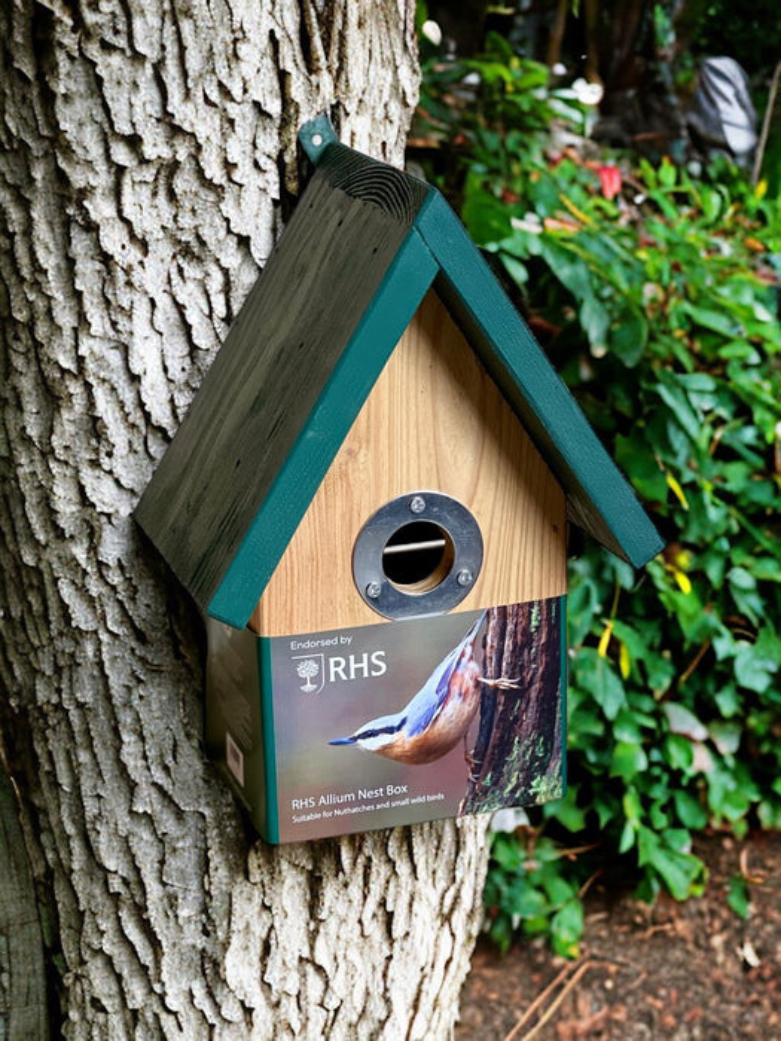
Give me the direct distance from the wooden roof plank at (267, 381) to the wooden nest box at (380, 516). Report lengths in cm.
About 8.0 cm, straight-line.
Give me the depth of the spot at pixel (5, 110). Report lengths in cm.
About 83.2 cm from the camera.
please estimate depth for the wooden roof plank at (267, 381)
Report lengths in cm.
The camera is 78.7 cm from the wooden roof plank at (267, 381).
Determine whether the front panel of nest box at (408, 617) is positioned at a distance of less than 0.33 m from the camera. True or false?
False.
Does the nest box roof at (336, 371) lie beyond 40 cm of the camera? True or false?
True.
